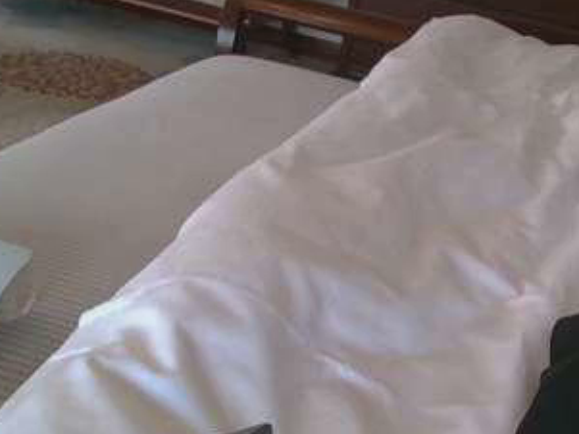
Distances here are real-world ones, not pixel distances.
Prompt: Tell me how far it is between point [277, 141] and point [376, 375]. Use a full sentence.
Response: A straight line from point [277, 141] to point [376, 375] would be 0.885 m long.

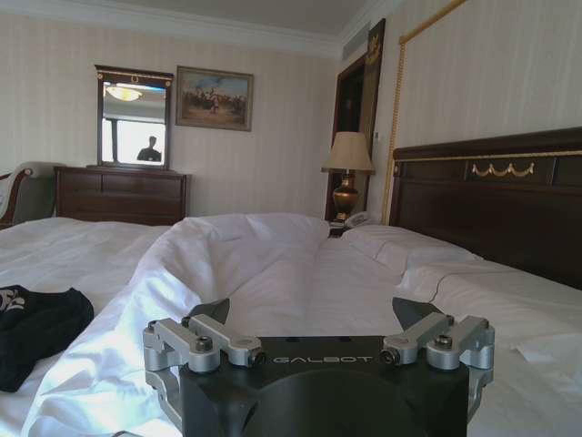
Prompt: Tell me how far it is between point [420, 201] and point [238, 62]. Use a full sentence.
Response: A straight line from point [420, 201] to point [238, 62] would be 2.647 m long.

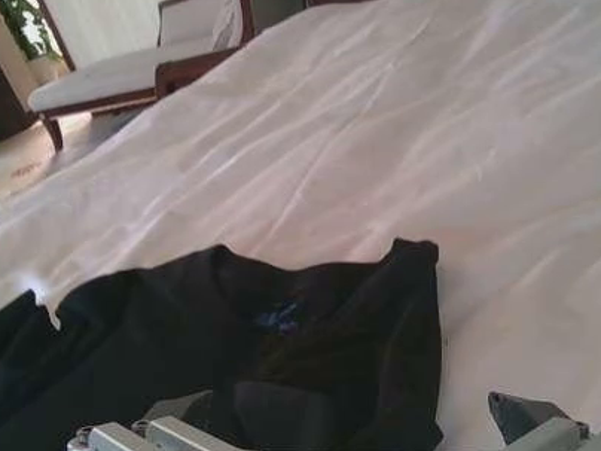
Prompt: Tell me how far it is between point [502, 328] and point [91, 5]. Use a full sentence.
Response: A straight line from point [502, 328] to point [91, 5] would be 4.320 m long.

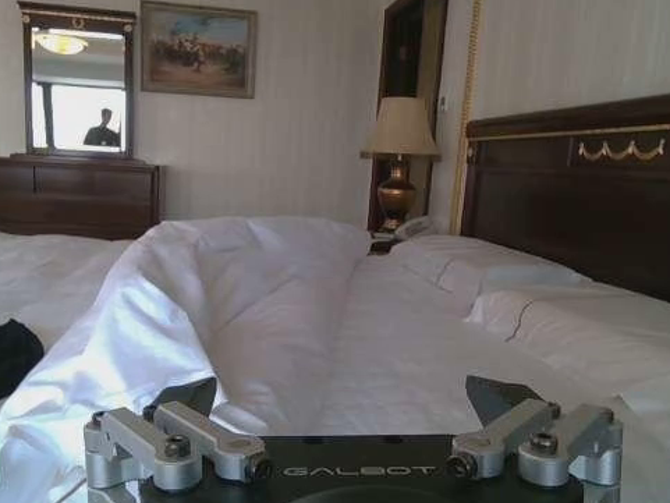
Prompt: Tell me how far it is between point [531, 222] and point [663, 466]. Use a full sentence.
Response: A straight line from point [531, 222] to point [663, 466] would be 1.394 m long.

